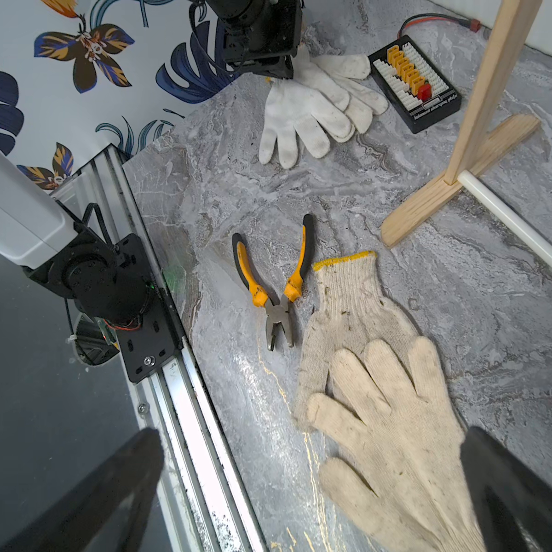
Q1. Suppose a fan blew on the cream glove seen at column 405, row 501 from the side that faces the centre of the picture. Which way would it get pushed, right or left?
A1. right

Q2. If y coordinates were measured upward from the bottom edge of the photo, which of the pliers seen at column 276, row 311 or the cream glove seen at column 405, row 501 would have the smaller y?
A2. the cream glove

Q3. Along the camera's left-right direction, which way would the cream glove seen at column 405, row 501 have to move to get farther from the pliers seen at column 276, row 311: left or right?
A3. right

